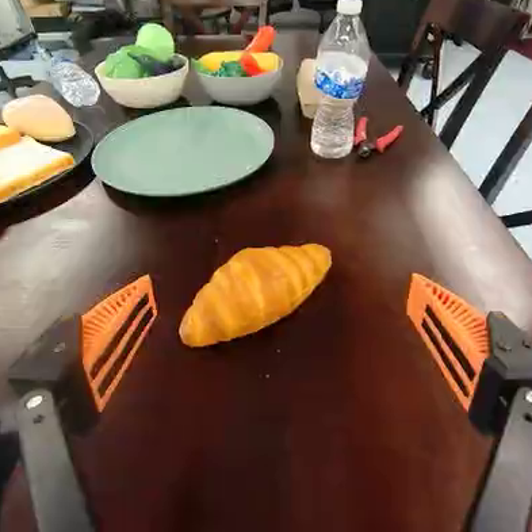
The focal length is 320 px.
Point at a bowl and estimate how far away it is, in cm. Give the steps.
Position in the image: (152, 91)
Endpoints: (103, 87), (185, 78)
Size in pixels = sqrt((185 - 103)^2 + (87 - 78)^2) = 82 px
Real size ≈ 13.7 cm
Depth = focal length * real size / size in pixels = 320 * 13.7 / 82 = 53.5 cm
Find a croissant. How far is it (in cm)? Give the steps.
Position in the image: (263, 282)
Endpoints: (179, 332), (324, 247)
Size in pixels = sqrt((324 - 179)^2 + (332 - 247)^2) = 168 px
Real size ≈ 13.8 cm
Depth = focal length * real size / size in pixels = 320 * 13.8 / 168 = 26.3 cm
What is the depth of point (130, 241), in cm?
33.8
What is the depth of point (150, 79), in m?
0.537
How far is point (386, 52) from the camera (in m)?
2.829
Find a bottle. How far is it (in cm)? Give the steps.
Position in the image: (344, 50)
Endpoints: (316, 73), (364, 82)
Size in pixels = sqrt((364 - 316)^2 + (82 - 73)^2) = 49 px
Real size ≈ 6.0 cm
Depth = focal length * real size / size in pixels = 320 * 6.0 / 49 = 39.2 cm
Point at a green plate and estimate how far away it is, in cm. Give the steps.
Position in the image: (182, 152)
Endpoints: (95, 151), (271, 151)
Size in pixels = 271 - 95 = 176 px
Real size ≈ 24.2 cm
Depth = focal length * real size / size in pixels = 320 * 24.2 / 176 = 44.0 cm
